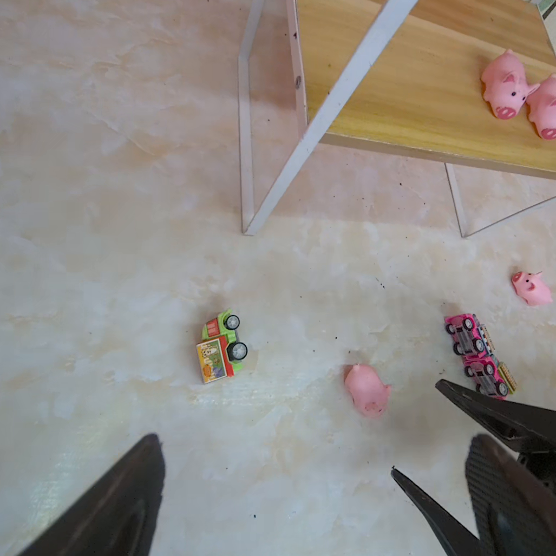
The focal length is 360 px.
<question>Say how far the tool tip is from the pig seen at (551,111).</question>
<answer>It's 32.0 centimetres.</answer>
